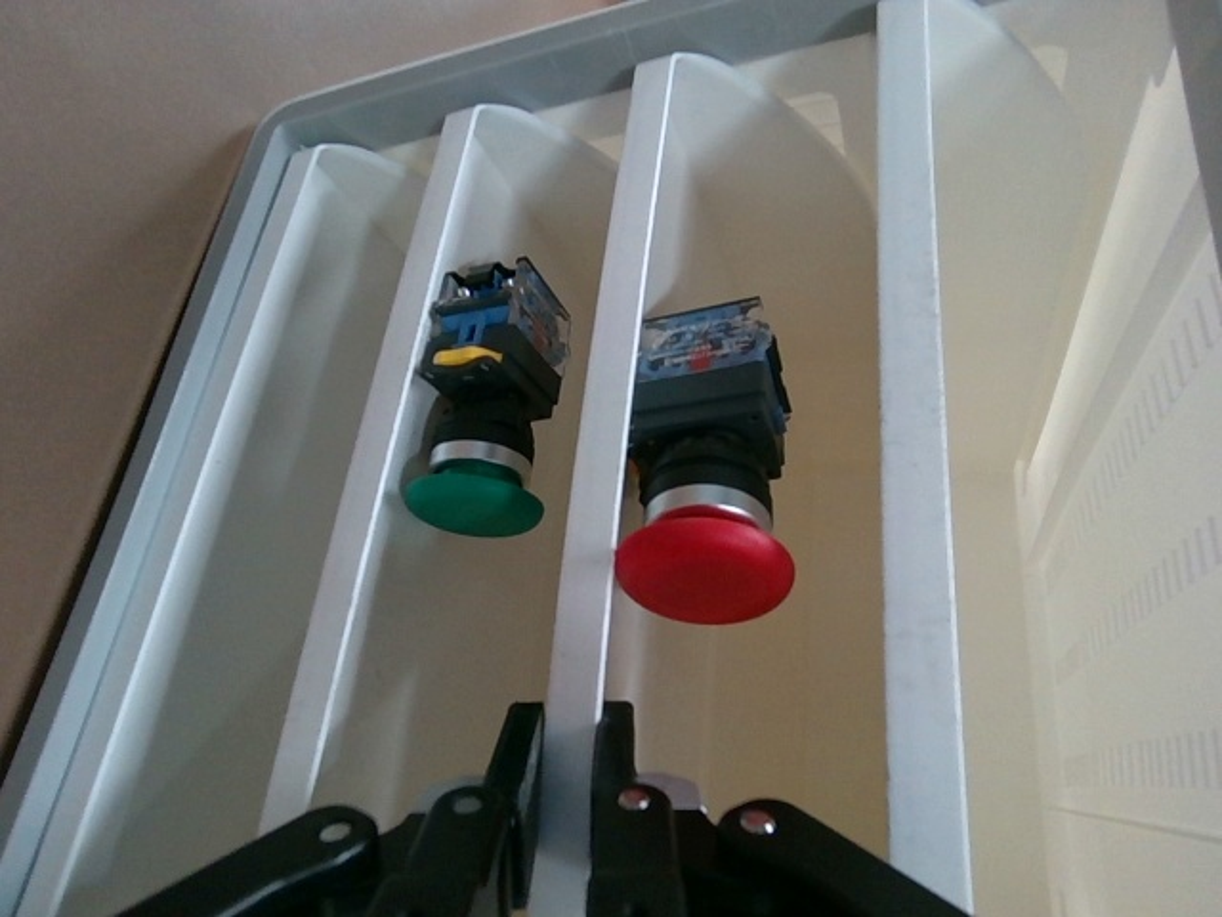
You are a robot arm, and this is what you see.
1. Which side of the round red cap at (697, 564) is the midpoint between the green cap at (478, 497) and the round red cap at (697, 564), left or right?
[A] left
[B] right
[A]
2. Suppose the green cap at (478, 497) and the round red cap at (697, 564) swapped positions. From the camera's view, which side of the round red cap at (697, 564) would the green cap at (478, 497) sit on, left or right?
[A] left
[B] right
[B]
